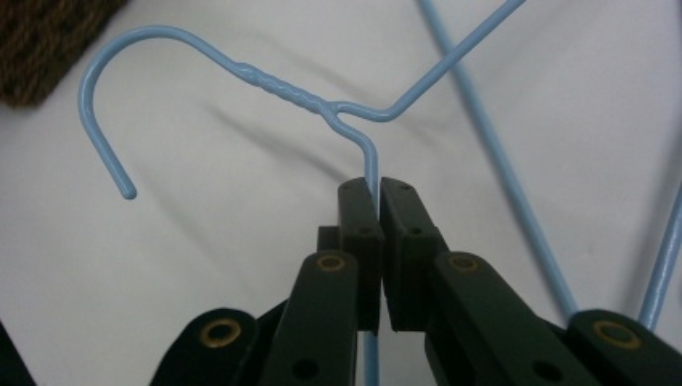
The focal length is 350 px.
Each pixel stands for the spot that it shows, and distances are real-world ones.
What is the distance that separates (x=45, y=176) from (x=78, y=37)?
0.270 feet

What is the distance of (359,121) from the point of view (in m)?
0.157

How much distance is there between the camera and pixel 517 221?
13.2 cm

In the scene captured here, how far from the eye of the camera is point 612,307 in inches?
4.64

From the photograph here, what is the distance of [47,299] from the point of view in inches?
7.04

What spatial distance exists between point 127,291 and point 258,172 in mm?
86

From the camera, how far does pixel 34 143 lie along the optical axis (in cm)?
20.5

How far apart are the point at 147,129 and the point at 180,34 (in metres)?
0.056

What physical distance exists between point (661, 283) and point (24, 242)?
290 millimetres

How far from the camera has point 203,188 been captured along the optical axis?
170 mm

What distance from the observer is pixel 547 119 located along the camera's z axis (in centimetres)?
13.7

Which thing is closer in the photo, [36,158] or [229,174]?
[229,174]

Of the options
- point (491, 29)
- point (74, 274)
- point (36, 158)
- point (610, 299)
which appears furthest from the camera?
point (36, 158)

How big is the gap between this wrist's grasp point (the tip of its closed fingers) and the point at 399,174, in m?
0.041

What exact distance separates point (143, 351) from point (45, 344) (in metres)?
0.059

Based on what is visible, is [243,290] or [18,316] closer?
[243,290]

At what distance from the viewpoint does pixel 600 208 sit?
0.126 meters

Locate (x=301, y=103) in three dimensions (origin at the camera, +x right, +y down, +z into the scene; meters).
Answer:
(-0.018, -0.042, 0.166)

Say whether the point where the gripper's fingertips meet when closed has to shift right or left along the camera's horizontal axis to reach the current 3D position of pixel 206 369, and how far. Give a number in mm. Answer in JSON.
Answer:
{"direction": "left", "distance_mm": 27}

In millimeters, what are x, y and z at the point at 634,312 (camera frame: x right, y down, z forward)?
(99, 40, 116)

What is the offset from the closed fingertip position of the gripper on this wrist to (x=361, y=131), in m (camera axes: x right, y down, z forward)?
(0.000, -0.034, 0.044)

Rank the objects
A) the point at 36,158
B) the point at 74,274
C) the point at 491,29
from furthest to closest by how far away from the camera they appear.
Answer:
the point at 36,158
the point at 74,274
the point at 491,29

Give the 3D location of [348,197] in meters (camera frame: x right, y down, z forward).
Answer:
(0.002, 0.001, 0.098)

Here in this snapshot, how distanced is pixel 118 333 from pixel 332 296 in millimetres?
153

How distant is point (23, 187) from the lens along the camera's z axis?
0.655 feet

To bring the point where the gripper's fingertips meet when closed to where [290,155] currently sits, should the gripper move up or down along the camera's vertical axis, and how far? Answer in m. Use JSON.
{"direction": "up", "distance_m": 0.024}

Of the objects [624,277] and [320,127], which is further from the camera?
[320,127]
